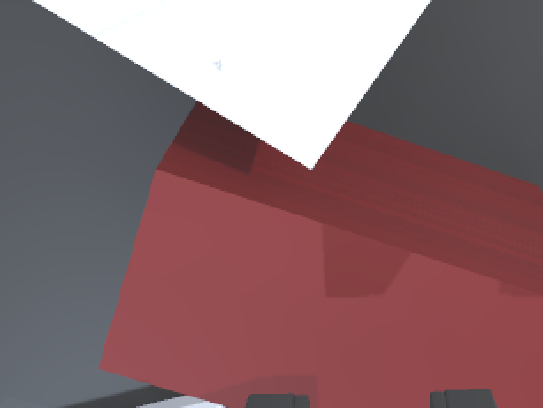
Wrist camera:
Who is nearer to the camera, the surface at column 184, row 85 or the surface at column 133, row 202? surface at column 184, row 85
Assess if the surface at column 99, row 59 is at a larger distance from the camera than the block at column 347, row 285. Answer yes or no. yes
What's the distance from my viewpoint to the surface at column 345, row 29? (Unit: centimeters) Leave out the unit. 13.1
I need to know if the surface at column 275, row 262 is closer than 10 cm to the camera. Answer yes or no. no
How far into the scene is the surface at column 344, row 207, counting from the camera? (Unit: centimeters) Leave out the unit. 15.2
